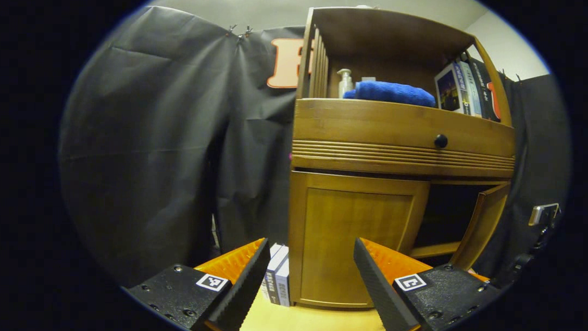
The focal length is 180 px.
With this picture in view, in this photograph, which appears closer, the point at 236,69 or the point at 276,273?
the point at 276,273

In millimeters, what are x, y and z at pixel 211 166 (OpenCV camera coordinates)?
(-330, 5, 635)

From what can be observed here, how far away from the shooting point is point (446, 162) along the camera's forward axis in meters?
0.220

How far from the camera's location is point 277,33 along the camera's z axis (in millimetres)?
647

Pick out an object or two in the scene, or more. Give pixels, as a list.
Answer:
- desk (303,328)

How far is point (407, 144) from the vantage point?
0.246m

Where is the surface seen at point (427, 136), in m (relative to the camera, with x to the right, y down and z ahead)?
(0.228, -0.057, 0.231)

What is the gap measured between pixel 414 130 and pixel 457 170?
0.412 feet

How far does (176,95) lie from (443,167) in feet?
2.486

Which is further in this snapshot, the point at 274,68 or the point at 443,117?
the point at 274,68

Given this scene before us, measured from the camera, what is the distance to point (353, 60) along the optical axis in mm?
558

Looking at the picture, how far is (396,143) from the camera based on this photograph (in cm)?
25.3

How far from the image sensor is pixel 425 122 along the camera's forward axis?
0.753 feet

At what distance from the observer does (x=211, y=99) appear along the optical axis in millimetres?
578

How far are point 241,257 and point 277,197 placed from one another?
0.603 metres

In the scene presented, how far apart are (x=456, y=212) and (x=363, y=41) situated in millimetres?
776

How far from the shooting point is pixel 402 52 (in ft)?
1.403
